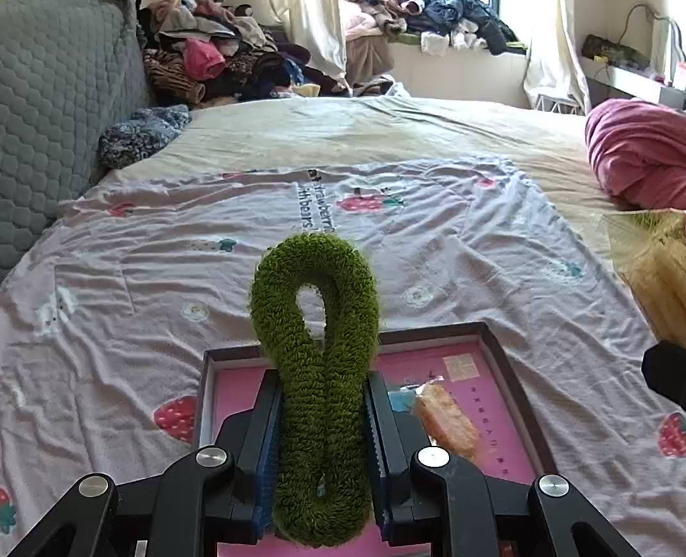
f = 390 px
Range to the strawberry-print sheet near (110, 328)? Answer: approximately 0.427 m
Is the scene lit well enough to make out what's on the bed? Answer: Yes, it's bright enough to see the things on the bed clearly.
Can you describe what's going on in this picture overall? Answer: A black two-jawed gripper is holding a fuzzy green loop above a bed covered with a strawberry-print sheet. Under it is a pink, dark-rimmed tray or box with a wrapped item inside. Piles of clothes sit at the far side of the room, and a pink bundle lies on the right.
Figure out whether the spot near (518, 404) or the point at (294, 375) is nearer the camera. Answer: the point at (294, 375)
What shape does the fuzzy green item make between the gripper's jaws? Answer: It forms a long, narrow loop, with a teardrop-shaped opening near the top.
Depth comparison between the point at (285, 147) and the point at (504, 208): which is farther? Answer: the point at (285, 147)
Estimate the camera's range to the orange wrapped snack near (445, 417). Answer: approximately 0.320 m
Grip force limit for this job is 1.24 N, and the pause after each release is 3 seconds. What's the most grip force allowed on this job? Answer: The grip force limit is 1.24 N.
